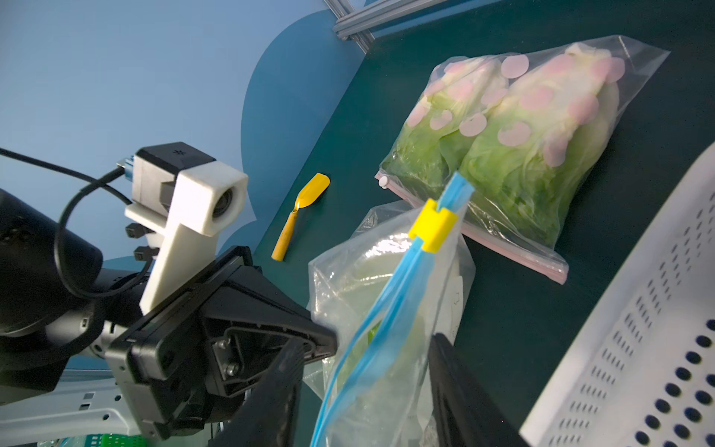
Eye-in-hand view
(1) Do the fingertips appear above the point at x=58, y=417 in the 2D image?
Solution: yes
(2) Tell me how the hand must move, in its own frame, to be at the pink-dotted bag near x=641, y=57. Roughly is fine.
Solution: 0.24 metres to the right, 0.10 metres up, 0.18 metres forward
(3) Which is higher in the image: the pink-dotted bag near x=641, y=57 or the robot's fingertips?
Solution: the pink-dotted bag near x=641, y=57
